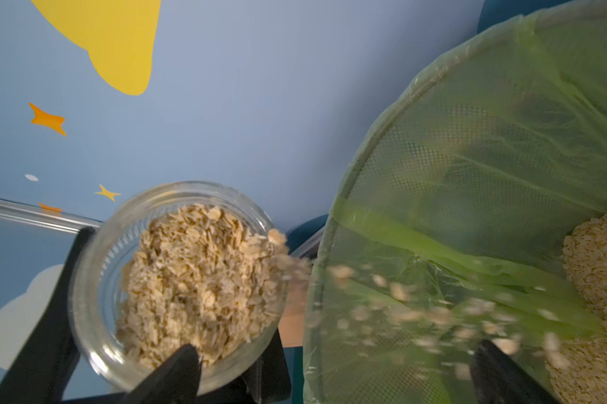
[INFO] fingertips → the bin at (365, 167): 0.17 meters
